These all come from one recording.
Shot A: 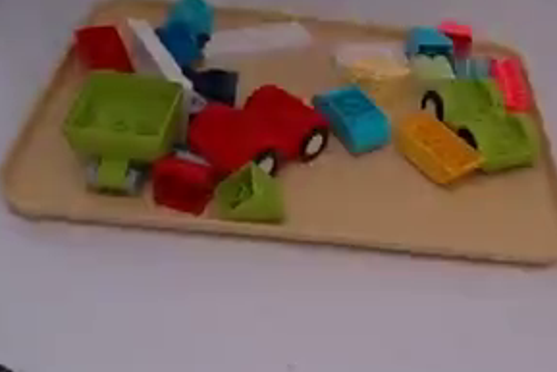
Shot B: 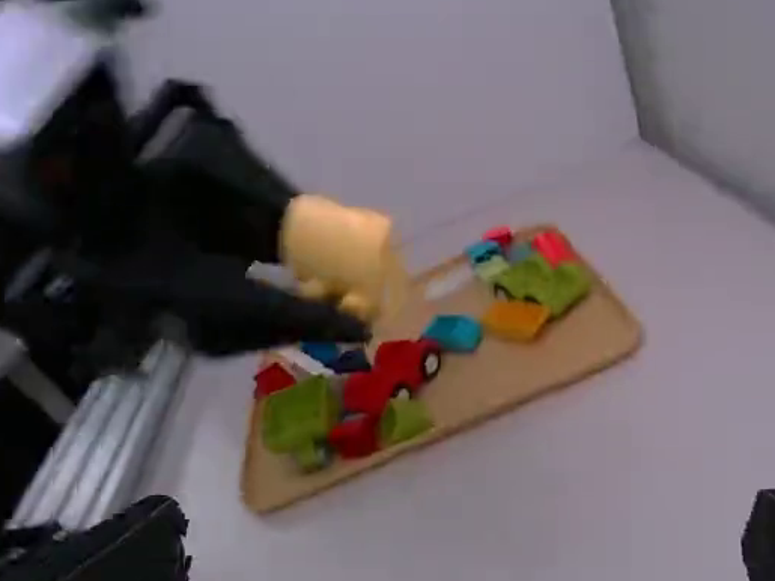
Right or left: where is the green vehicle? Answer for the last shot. right
